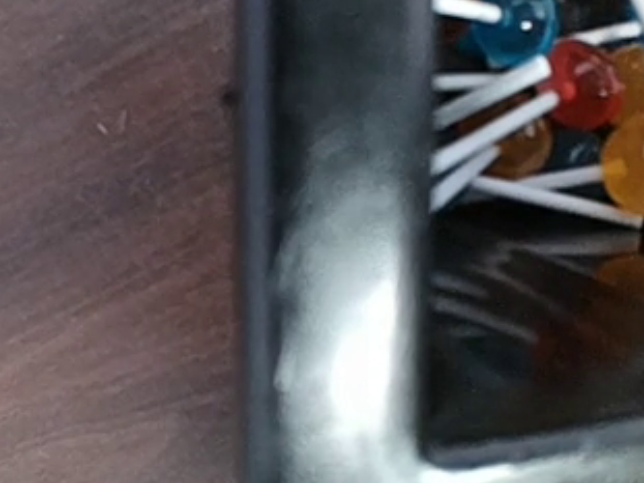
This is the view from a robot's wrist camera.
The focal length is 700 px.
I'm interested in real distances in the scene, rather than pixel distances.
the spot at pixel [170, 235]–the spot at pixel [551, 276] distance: 0.124 m
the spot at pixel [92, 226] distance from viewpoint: 0.184 m
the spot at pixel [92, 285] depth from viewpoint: 0.186 m
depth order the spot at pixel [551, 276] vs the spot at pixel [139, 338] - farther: The spot at pixel [139, 338]
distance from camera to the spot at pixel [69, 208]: 0.184 m
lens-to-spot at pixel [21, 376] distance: 0.189 m
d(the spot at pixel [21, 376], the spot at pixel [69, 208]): 0.052 m
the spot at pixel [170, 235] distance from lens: 0.185 m
